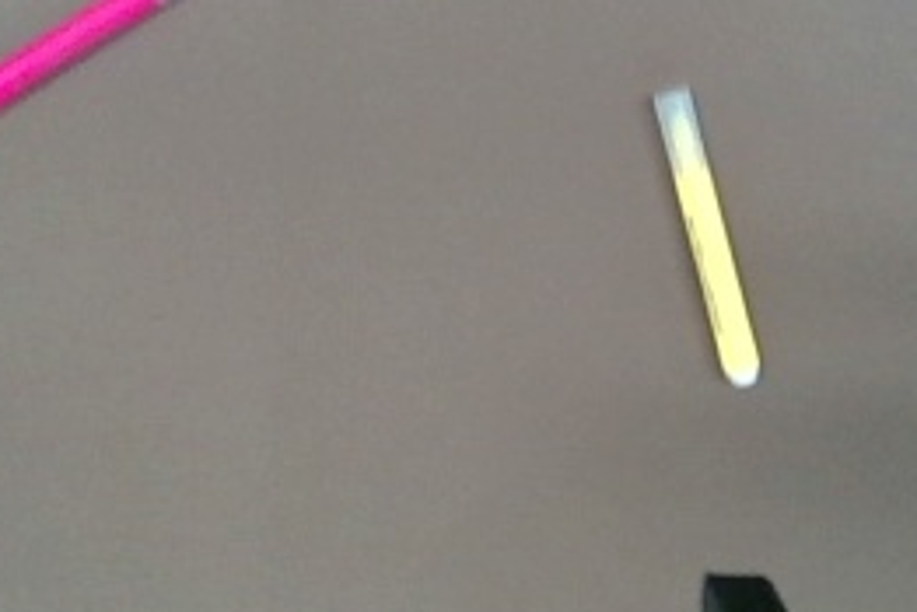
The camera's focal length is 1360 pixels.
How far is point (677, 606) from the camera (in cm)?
62.1
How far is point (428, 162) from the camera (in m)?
0.596
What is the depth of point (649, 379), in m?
0.607
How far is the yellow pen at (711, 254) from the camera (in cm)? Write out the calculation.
Physical span ~ 13.8 cm
Edges: (669, 89), (746, 387)
Apparent span = sqrt((746 - 669)**2 + (387 - 89)**2) = 308 px
Depth = focal length * physical span / apparent span = 1360 * 13.8 / 308 = 60.9 cm
